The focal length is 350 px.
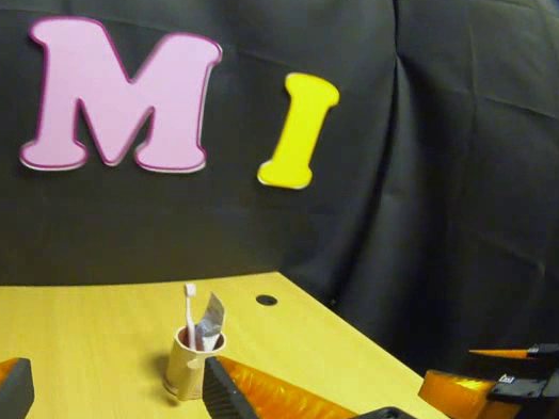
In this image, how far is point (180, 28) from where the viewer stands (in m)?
0.491

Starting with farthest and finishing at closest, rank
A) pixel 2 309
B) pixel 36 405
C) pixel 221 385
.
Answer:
pixel 2 309, pixel 36 405, pixel 221 385

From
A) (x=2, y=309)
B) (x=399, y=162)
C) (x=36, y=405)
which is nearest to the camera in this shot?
(x=36, y=405)

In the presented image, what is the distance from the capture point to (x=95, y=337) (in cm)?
46.0

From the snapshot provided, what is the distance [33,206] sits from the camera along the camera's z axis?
0.466 meters

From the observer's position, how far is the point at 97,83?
1.450ft

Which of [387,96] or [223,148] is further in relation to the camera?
[387,96]

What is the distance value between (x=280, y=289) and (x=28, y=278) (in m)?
0.578

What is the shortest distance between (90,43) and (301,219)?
0.632m

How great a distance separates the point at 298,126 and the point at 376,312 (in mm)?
630

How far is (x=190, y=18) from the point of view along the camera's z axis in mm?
494

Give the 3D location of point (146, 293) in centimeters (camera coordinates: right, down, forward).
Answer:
(-26.4, 20.1, 64.7)

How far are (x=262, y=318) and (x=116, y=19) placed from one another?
2.228ft

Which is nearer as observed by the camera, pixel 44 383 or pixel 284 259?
pixel 44 383

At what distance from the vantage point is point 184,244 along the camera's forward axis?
0.681 meters

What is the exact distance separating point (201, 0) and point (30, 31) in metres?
0.299

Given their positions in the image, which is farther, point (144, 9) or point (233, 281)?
point (233, 281)

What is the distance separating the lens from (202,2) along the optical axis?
0.496m

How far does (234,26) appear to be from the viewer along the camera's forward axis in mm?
552

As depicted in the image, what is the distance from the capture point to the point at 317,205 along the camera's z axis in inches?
34.00

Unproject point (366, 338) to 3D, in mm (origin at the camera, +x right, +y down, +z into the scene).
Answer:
(219, 302, 696)

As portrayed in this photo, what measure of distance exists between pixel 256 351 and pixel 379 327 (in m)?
0.544

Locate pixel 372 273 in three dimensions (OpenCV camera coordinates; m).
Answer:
(0.282, 0.194, 0.951)
